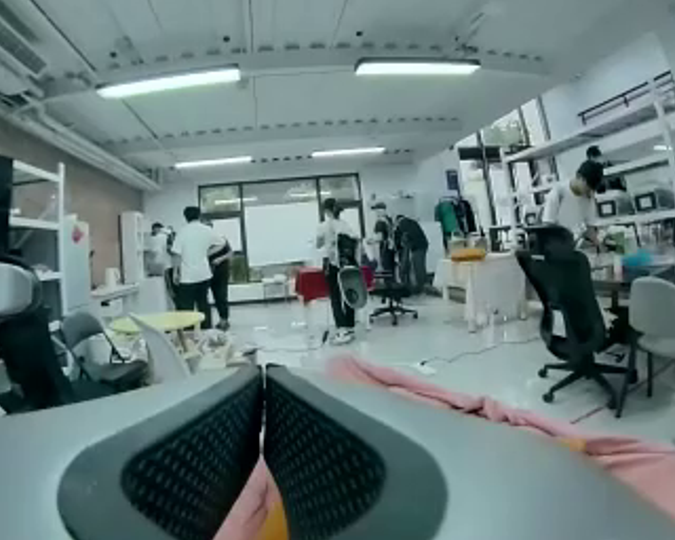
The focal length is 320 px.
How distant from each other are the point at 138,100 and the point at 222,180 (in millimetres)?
1903

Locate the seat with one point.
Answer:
(671, 321)

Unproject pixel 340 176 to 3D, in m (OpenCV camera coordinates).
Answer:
(0.078, -1.451, 4.878)

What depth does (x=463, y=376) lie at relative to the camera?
2.517 metres

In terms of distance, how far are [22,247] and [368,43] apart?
11.487 ft

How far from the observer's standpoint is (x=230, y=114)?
3609 millimetres

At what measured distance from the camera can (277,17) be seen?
6.438 feet

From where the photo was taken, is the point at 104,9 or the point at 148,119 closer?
the point at 104,9

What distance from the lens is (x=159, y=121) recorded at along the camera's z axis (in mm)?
3343

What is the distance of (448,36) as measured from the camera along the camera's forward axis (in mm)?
2545

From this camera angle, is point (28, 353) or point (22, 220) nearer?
point (28, 353)

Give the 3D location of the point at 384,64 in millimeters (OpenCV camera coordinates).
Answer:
(458, -1663, 2326)

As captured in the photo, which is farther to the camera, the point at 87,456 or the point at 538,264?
the point at 538,264

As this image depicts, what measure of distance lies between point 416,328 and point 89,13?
14.514 ft

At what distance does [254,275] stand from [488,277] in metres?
3.219

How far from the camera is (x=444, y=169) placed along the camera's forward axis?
521.8 cm

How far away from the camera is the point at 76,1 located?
46.52 inches

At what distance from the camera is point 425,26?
2351 mm
